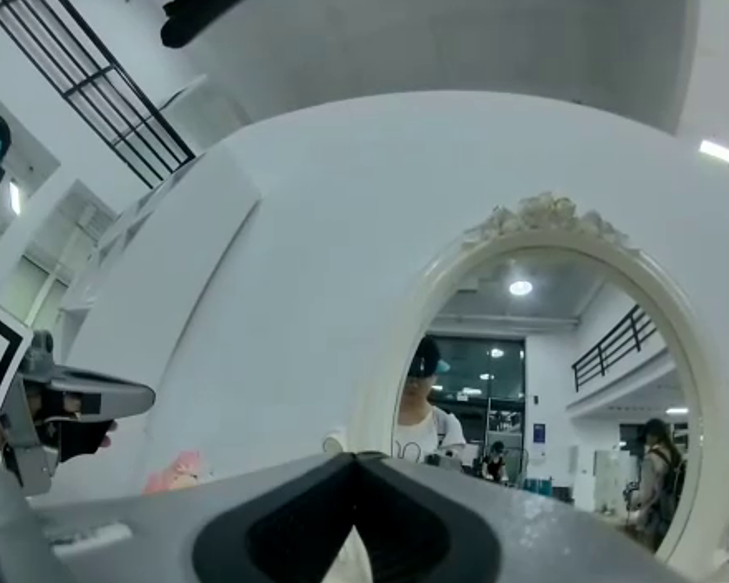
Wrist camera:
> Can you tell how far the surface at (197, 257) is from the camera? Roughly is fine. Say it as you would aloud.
Six hundred sixty-six millimetres.
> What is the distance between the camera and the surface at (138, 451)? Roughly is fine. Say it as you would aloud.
Four hundred fourteen millimetres.
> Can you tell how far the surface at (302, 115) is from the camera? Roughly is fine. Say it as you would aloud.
One thousand six hundred thirty-nine millimetres.
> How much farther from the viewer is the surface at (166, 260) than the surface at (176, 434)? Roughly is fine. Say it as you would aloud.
One hundred fifty-seven millimetres.
